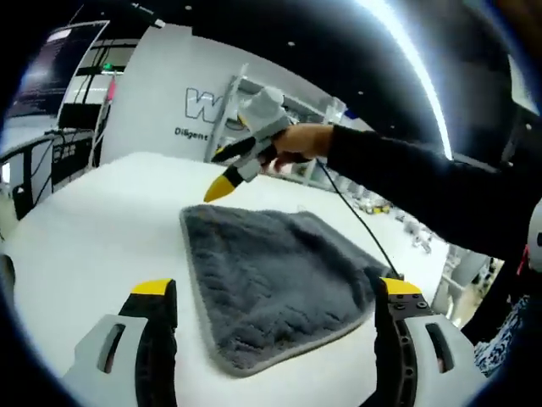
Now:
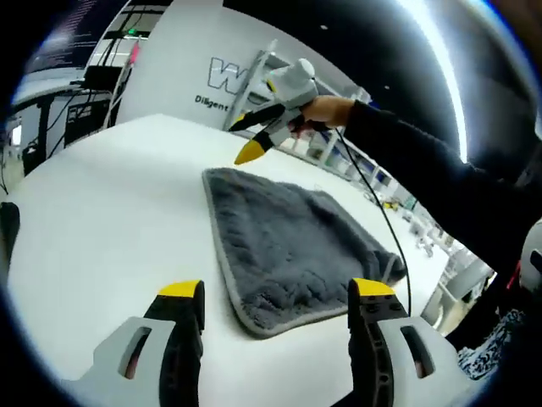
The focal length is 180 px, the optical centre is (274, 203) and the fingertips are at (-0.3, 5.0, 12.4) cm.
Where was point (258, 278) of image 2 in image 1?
[234, 320]
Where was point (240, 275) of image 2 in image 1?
[216, 319]
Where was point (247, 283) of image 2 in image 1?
[223, 326]
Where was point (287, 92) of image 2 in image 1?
[256, 123]
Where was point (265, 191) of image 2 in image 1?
[243, 223]
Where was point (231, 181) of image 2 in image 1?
[208, 218]
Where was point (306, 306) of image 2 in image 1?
[289, 341]
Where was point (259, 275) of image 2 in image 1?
[236, 316]
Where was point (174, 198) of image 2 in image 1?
[152, 243]
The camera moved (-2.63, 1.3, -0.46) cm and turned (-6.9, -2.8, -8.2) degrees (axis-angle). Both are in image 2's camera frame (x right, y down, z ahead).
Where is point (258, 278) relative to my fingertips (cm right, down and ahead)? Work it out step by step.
Same point in image 1: (234, 320)
Lens distortion: too large to triangulate
Depth ≈ 14.6 cm
Right of the camera ≈ -1.4 cm
Down from the camera ≈ 6.5 cm
Offset = (right, down, depth) - fingertips = (-1.4, 6.5, 14.6) - (-0.3, 5.0, 12.4) = (-1.1, 1.5, 2.2) cm
Between the fingers? no
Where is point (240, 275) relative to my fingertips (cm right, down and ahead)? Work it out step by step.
Same point in image 1: (216, 319)
Lens distortion: too large to triangulate
Depth ≈ 14.5 cm
Right of the camera ≈ -3.0 cm
Down from the camera ≈ 6.3 cm
Offset = (right, down, depth) - fingertips = (-3.0, 6.3, 14.5) - (-0.3, 5.0, 12.4) = (-2.7, 1.3, 2.1) cm
Between the fingers? no
